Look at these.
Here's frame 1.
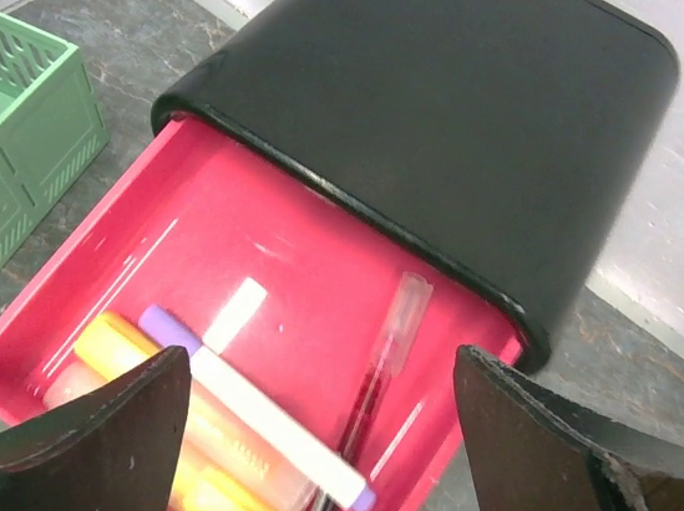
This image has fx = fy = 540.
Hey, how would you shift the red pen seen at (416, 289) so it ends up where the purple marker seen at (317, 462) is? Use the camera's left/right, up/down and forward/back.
left by 4.3 cm, down by 6.6 cm and back by 2.8 cm
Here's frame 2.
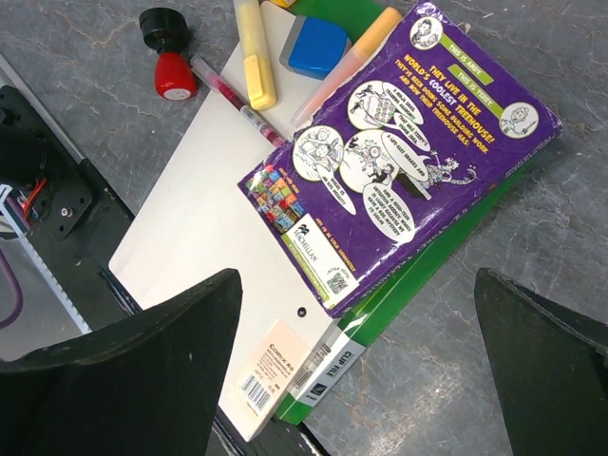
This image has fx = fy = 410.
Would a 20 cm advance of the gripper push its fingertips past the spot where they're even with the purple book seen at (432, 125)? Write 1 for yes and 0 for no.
1
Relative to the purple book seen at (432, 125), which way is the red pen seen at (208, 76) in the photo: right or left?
left
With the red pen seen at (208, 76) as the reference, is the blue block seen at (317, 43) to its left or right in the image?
right
